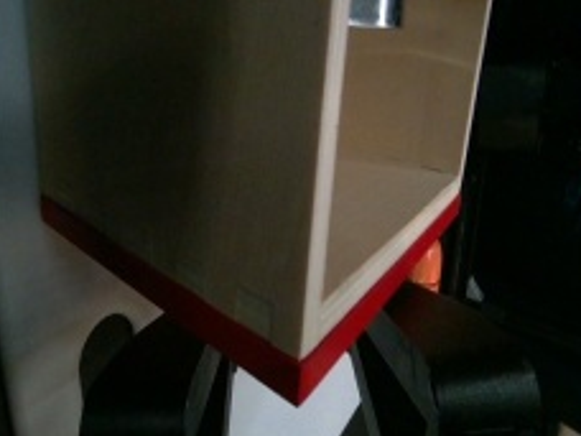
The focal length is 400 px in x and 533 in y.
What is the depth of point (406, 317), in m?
0.09
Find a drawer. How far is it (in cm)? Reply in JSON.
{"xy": [210, 105], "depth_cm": 6.6}
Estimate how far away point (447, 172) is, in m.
0.13
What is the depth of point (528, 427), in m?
0.07
